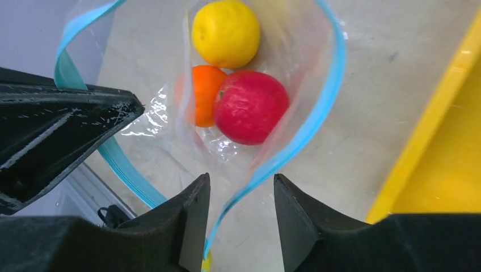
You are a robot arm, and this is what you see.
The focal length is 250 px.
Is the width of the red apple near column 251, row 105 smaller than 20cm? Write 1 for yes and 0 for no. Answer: 1
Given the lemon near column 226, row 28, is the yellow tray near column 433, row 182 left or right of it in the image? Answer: right
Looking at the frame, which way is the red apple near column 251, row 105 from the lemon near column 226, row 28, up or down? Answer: down
